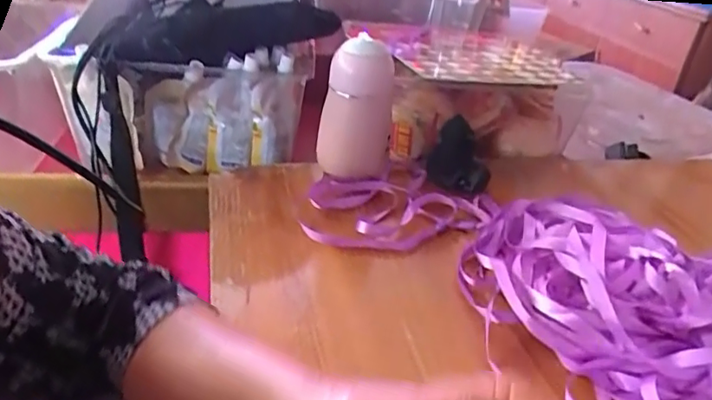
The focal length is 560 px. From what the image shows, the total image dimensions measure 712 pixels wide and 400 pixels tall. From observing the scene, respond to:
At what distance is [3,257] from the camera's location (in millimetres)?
261

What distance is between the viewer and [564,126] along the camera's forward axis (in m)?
0.79

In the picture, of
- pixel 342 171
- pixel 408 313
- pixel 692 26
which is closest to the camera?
pixel 408 313

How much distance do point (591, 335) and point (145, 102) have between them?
53.4 cm

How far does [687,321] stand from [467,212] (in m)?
0.24

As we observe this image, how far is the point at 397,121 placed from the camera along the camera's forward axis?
69.4cm

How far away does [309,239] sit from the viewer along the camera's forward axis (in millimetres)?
512

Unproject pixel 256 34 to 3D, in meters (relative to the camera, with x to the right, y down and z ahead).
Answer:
(-0.123, -0.205, 0.688)

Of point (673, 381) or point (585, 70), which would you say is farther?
point (585, 70)

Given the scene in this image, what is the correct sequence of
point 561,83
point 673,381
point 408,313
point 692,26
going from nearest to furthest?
point 673,381 < point 408,313 < point 561,83 < point 692,26

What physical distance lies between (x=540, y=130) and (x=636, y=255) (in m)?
0.39

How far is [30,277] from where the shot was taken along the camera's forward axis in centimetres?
27.0

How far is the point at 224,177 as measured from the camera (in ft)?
1.98

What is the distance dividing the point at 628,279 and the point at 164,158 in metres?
0.53

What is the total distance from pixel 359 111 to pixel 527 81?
0.944 feet

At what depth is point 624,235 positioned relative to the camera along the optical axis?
1.416 feet

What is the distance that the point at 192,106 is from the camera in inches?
25.70

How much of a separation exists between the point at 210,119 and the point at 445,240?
1.025 ft

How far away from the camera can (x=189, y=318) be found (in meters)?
0.29

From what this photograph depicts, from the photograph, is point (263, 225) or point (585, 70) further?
point (585, 70)

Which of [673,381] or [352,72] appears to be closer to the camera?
[673,381]

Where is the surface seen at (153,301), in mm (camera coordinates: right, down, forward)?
(-110, 56, 303)

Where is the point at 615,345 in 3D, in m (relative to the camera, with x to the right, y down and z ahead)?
(0.173, 0.097, 0.370)
